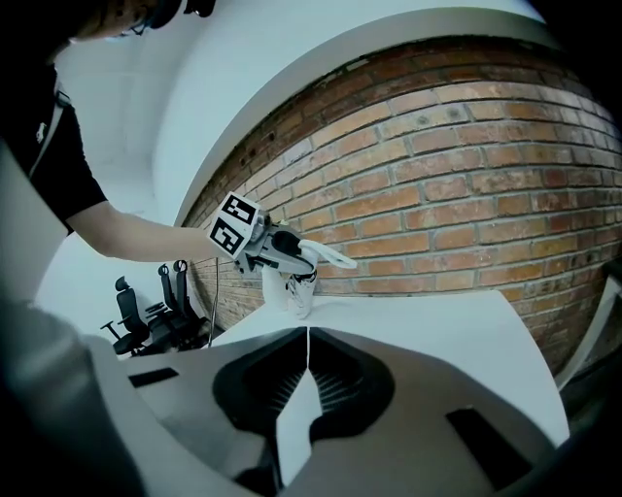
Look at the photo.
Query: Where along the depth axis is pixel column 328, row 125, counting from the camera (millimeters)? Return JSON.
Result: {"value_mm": 339}
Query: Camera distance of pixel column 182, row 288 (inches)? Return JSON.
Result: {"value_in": 46.3}
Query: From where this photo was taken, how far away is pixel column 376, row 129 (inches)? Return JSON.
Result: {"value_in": 11.2}
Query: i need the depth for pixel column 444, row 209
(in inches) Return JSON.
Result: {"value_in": 10.4}
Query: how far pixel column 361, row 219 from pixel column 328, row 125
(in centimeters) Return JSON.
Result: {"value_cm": 28.6}
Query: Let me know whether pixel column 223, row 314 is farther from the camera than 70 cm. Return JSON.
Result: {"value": true}
